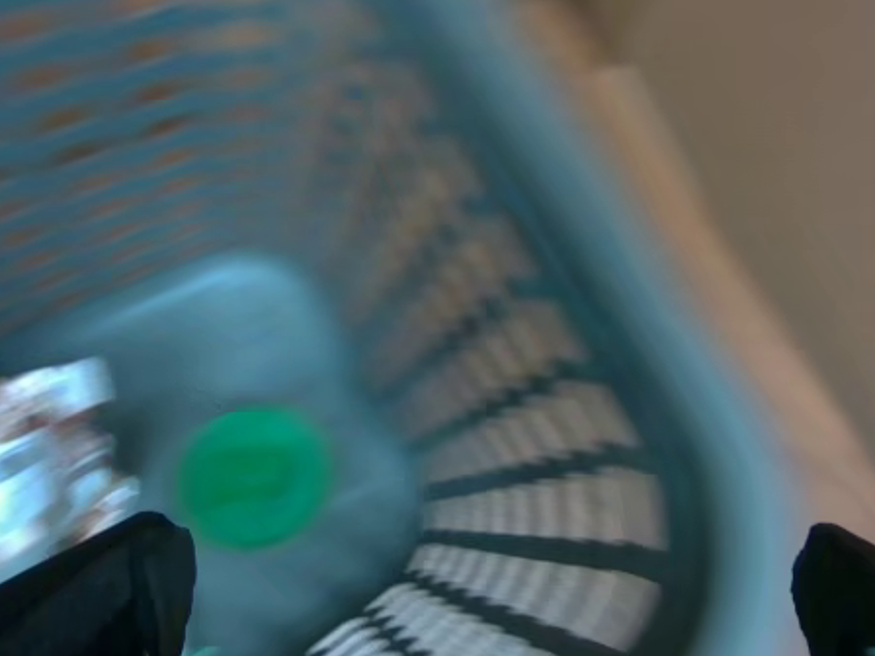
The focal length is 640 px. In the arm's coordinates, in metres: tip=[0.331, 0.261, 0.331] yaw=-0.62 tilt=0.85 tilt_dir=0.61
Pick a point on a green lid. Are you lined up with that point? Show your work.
Green lid: pixel (254, 475)
Where the gripper would land if lowered straight down: (297, 542)
Gap right in the image ≈ -0.028 m
Gap up in the image ≈ 0.038 m
Image right, in the arm's axes = (cos(yaw), sin(yaw)) = (cos(-0.62), sin(-0.62)) = (0.814, -0.581)
Image up, in the arm's axes = (-sin(yaw), cos(yaw)) = (0.581, 0.814)
Move = gap right × image right + gap up × image up = -0.028 × (0.814, -0.581) + 0.038 × (0.581, 0.814) = (-0.001, 0.047) m
Goal = tip + move = (0.331, 0.261) + (-0.001, 0.047) = (0.330, 0.308) m
Length of the move = √((-0.001)² + 0.047²) = 0.047 m
Lined up (within 0.02 m)? 0.047 ≥ 0.02, so no
